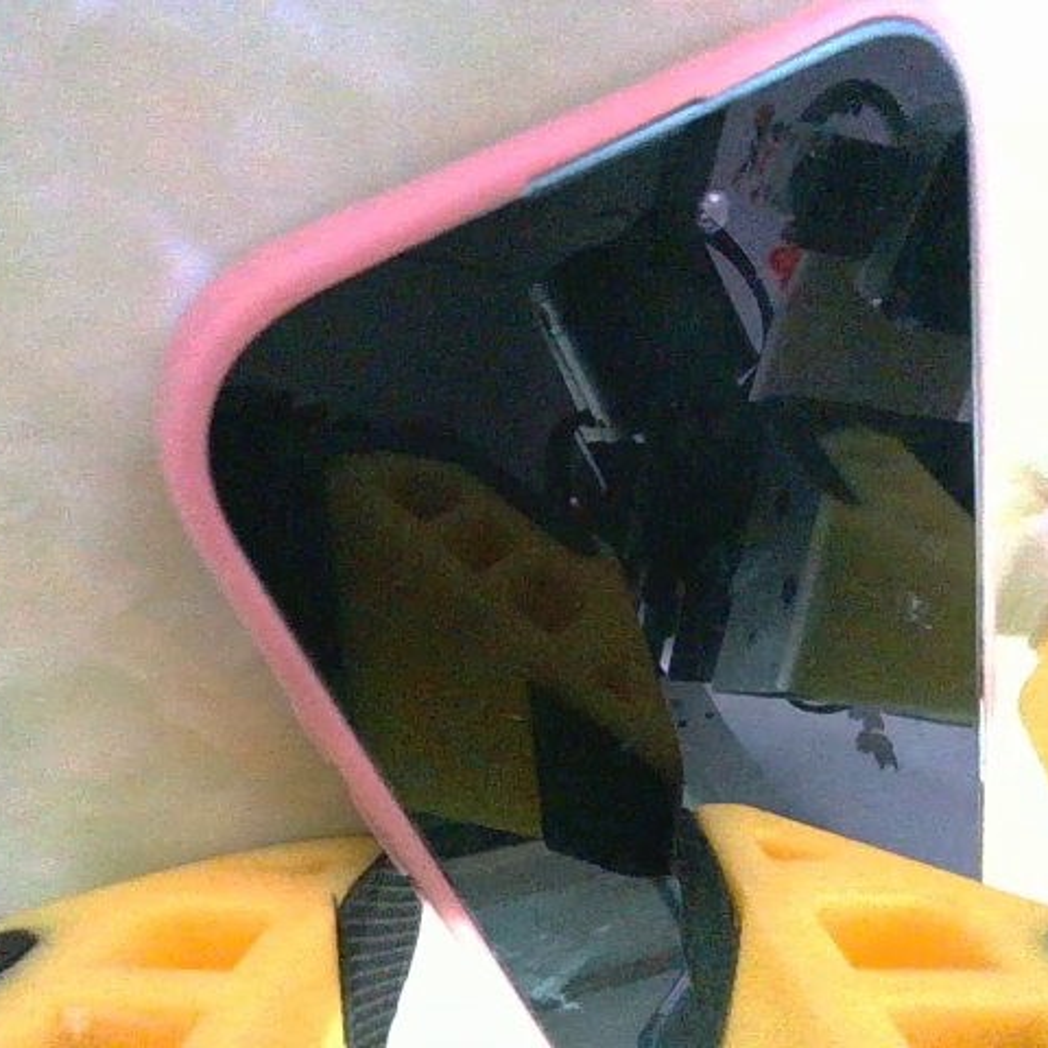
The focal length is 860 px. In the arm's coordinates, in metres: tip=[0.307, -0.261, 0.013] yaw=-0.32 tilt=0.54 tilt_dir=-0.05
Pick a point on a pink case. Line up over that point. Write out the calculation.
Pink case: at (319, 256)
Where the gripper would land: (540, 791)
Offset right in the image ≈ -0.021 m
Offset up in the image ≈ 0.058 m
Image right, in the arm's axes = (cos(yaw), sin(yaw)) = (cos(-0.32), sin(-0.32)) = (0.949, -0.315)
Image up, in the arm's axes = (-sin(yaw), cos(yaw)) = (0.315, 0.949)
Move = offset right · image right + offset up · image up = -0.021 · (0.949, -0.315) + 0.058 · (0.315, 0.949) = (-0.002, 0.062) m
New position = tip + move = (0.307, -0.261) + (-0.002, 0.062) = (0.305, -0.199) m
Distance to move = √((-0.002)² + 0.062²) = 0.062 m
Lined up already (within 0.02 m)? 0.062 ≥ 0.02, so no
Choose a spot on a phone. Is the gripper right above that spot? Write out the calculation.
Phone: at (566, 453)
Where the gripper would land: (540, 791)
Offset right in the image ≈ -0.003 m
Offset up in the image ≈ 0.042 m
Image right, in the arm's axes = (cos(yaw), sin(yaw)) = (cos(-0.32), sin(-0.32)) = (0.949, -0.315)
Image up, in the arm's axes = (-sin(yaw), cos(yaw)) = (0.315, 0.949)
Move = offset right · image right + offset up · image up = -0.003 · (0.949, -0.315) + 0.042 · (0.315, 0.949) = (0.010, 0.041) m
New position = tip + move = (0.307, -0.261) + (0.010, 0.041) = (0.317, -0.220) m
Distance to move = √(0.010² + 0.041²) = 0.042 m
Lined up (within 0.02 m)? 0.042 ≥ 0.02, so no
